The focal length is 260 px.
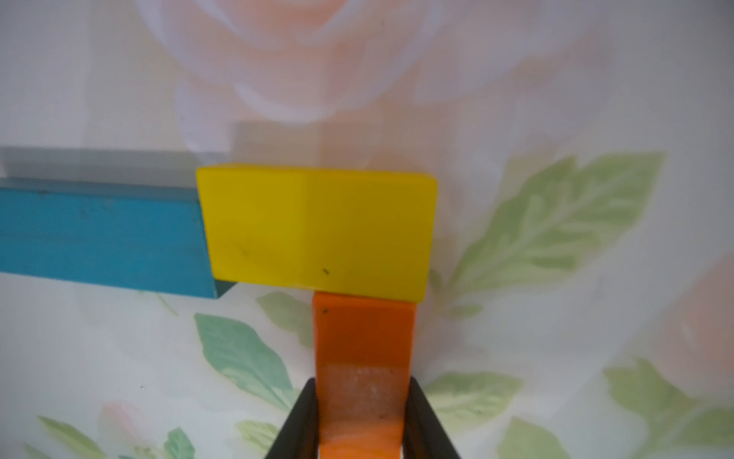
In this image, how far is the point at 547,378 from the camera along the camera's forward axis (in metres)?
0.087

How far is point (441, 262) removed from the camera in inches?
3.03

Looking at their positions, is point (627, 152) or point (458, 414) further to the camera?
point (458, 414)

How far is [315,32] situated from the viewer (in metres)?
0.062

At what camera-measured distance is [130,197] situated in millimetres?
72

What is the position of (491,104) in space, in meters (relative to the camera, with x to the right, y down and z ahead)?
(0.031, -0.029, 0.061)

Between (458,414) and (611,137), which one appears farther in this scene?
(458,414)

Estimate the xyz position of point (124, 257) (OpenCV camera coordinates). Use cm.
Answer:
(-7.2, 0.6, 7.8)

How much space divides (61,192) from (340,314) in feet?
0.284

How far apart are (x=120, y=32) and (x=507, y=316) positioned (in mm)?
133

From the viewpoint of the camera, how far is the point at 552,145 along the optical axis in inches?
2.47

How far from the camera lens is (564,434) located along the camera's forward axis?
0.309ft

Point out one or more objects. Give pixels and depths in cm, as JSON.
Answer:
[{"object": "short yellow block", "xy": [318, 226], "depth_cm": 6.4}, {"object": "blue block", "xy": [104, 234], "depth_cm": 7.6}]

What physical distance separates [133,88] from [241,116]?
1.28 inches

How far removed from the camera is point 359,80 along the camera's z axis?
64mm

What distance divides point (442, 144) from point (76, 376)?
7.56 inches

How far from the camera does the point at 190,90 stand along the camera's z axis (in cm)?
7.0
